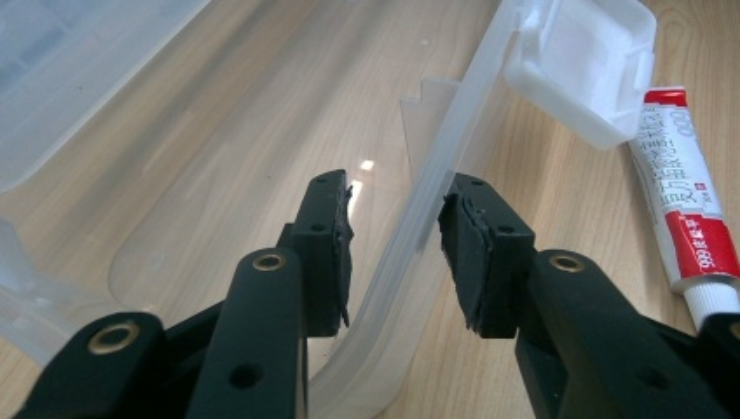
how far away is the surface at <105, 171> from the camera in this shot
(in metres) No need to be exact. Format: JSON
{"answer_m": 0.25}

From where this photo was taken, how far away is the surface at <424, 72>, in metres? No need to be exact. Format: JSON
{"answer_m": 0.25}

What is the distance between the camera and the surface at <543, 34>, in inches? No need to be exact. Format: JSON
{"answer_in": 4}

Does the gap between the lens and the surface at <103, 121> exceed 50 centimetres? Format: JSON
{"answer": false}

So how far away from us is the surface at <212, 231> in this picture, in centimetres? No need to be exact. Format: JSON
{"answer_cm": 21}

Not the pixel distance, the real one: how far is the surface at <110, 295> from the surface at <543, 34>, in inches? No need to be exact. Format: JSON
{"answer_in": 9}

